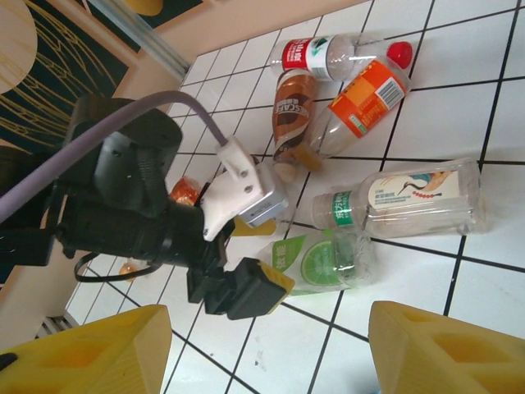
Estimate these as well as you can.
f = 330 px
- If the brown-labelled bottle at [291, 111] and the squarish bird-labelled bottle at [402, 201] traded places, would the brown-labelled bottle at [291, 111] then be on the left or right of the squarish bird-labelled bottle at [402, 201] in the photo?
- Right
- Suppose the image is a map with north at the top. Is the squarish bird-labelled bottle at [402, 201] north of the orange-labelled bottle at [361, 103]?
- No
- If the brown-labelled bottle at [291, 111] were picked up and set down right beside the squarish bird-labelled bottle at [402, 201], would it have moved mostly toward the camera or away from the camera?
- Toward the camera
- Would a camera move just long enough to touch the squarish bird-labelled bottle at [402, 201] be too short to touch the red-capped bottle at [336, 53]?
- Yes
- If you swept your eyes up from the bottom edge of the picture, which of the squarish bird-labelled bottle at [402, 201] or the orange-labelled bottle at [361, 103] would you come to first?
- The squarish bird-labelled bottle
